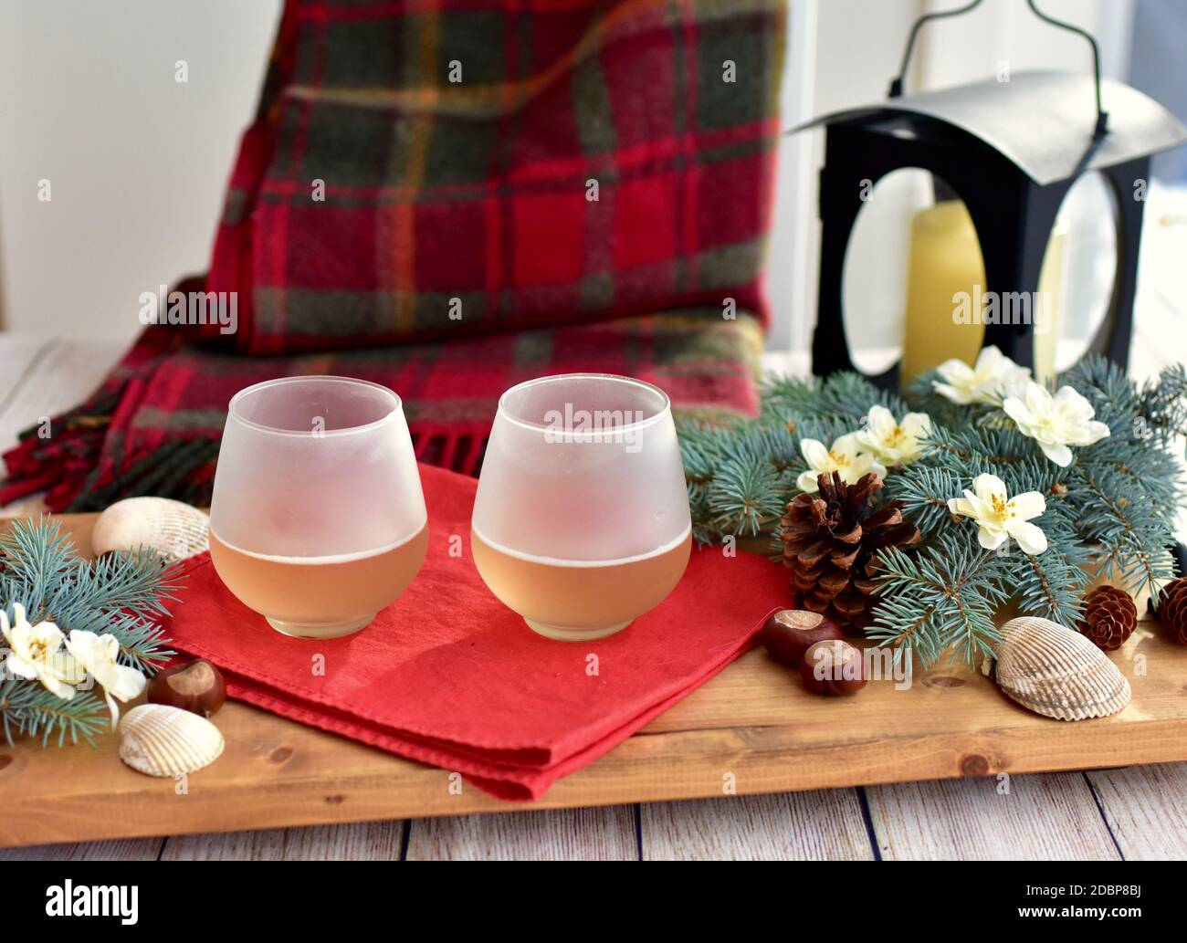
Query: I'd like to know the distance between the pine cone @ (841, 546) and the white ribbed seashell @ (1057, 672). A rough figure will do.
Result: 102 mm
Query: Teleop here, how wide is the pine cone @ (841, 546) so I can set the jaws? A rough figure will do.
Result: 55 mm
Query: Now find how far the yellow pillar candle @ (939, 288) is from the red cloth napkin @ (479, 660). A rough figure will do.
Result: 396 mm
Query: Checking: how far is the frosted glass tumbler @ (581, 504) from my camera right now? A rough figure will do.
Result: 735 mm
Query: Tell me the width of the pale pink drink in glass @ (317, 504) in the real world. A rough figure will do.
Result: 82 mm
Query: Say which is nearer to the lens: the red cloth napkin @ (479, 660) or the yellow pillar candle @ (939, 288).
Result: the red cloth napkin
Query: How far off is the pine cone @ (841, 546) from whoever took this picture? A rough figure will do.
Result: 794 mm
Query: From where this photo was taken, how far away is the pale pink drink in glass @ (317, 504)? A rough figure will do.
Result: 744 mm
